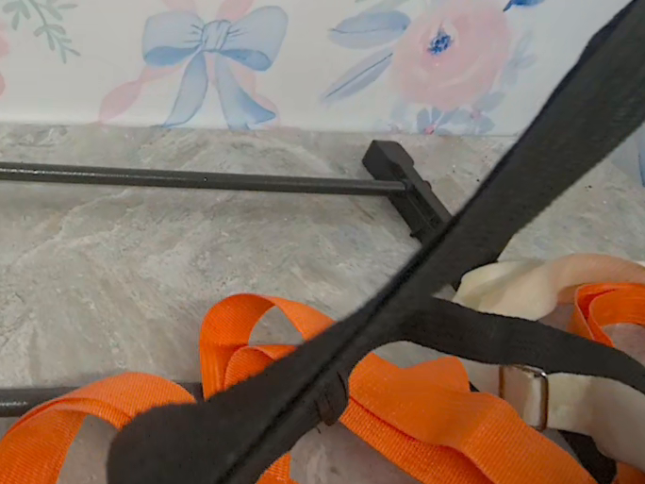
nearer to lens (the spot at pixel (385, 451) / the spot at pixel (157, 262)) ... the spot at pixel (385, 451)
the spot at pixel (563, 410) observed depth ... 411 mm
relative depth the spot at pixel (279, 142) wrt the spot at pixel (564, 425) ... 206 mm
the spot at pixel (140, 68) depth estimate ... 551 mm
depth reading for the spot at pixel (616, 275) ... 581 mm
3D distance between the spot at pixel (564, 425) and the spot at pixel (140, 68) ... 394 mm
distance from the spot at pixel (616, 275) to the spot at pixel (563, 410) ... 202 mm
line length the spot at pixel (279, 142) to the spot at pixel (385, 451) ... 330 mm
